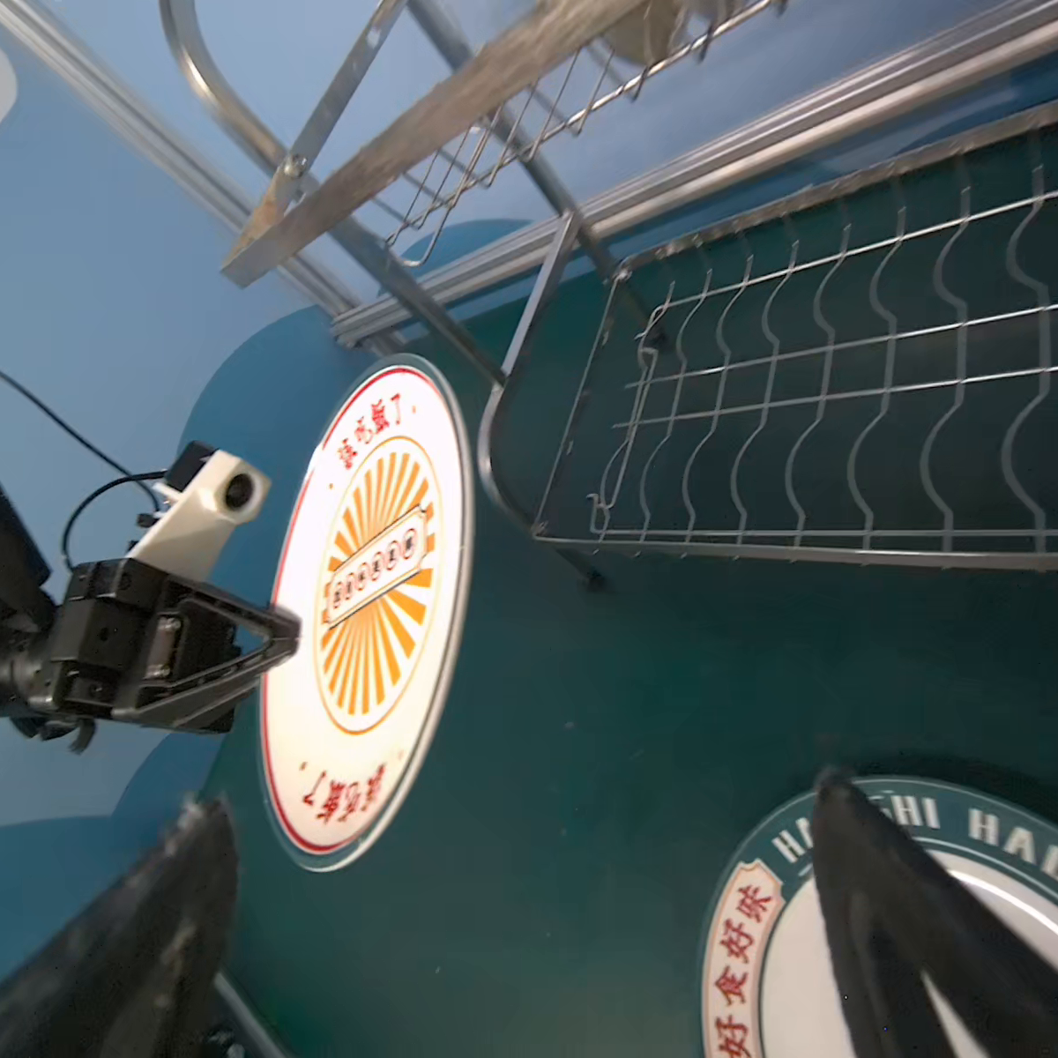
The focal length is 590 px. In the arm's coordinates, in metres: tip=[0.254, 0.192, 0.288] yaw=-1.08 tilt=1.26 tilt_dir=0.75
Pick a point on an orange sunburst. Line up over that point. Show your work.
Orange sunburst: at (368, 615)
Going straight down, the gripper lands at: (908, 972)
Offset right in the image ≈ -0.111 m
Offset up in the image ≈ 0.099 m
Image right, in the arm's axes = (cos(yaw), sin(yaw)) = (cos(-1.08), sin(-1.08)) = (0.471, -0.882)
Image up, in the arm's axes = (-sin(yaw), cos(yaw)) = (0.882, 0.471)
Move = offset right · image right + offset up · image up = -0.111 · (0.471, -0.882) + 0.099 · (0.882, 0.471) = (0.035, 0.145) m
Goal = tip + move = (0.254, 0.192) + (0.035, 0.145) = (0.289, 0.337) m
Distance to move = √(0.035² + 0.145²) = 0.149 m
Already lined up (within 0.02 m)? 0.149 ≥ 0.02, so no
